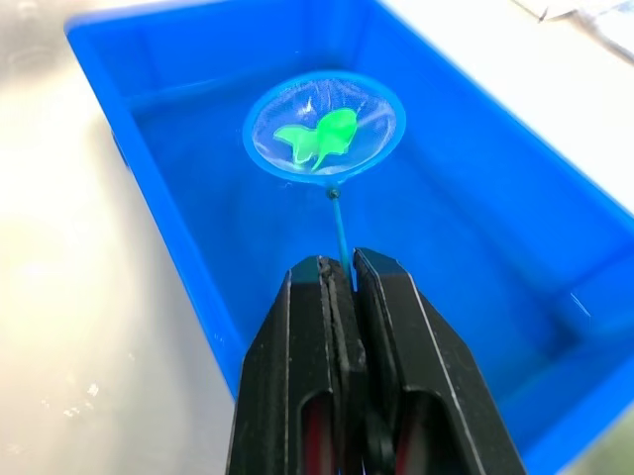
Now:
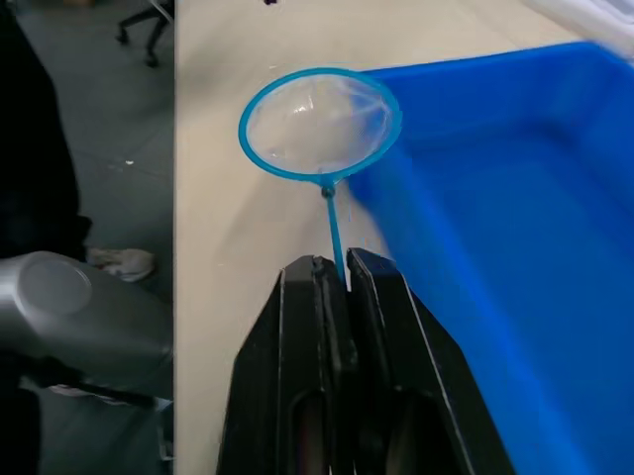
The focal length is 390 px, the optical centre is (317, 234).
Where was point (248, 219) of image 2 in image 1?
out of view
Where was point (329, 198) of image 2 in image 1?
moved
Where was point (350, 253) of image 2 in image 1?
on the gripper
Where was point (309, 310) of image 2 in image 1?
on the gripper
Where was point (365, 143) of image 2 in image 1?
moved
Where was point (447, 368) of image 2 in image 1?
on the gripper
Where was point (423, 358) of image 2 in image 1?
on the gripper
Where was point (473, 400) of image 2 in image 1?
on the gripper
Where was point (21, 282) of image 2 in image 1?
out of view
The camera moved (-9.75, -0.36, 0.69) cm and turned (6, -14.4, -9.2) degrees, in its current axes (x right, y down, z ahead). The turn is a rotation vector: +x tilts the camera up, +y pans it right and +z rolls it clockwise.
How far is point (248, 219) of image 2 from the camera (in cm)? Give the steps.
Match in image 1: out of view, so can't triangulate
Estimated depth ≈ 28.0 cm
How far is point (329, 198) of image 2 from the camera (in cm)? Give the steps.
Match in image 1: it moved, so can't triangulate
Estimated depth ≈ 16.5 cm
